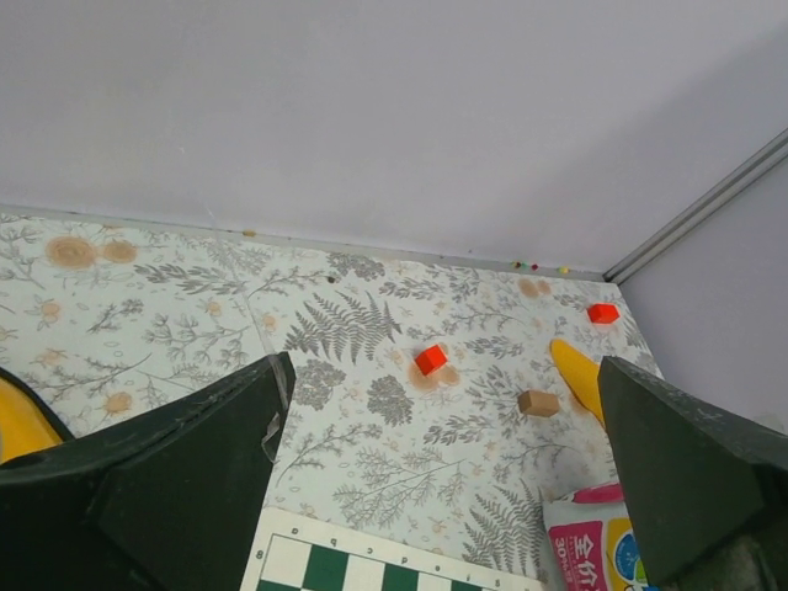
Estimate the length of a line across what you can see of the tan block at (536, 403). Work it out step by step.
Real span: about 5.5 cm
Endpoints: (518, 403), (558, 403)
Apparent span = 558 - 518 = 40 px
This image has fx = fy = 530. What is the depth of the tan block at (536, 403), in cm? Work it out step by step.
Depth = focal length * real span / apparent span = 530 * 5.5 / 40 = 72.9 cm
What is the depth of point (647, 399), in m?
0.117
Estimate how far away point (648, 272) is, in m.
1.009
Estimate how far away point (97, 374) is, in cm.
46.0
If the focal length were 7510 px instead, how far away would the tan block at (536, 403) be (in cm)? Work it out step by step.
Depth = focal length * real span / apparent span = 7510 * 5.5 / 40 = 1032.6 cm
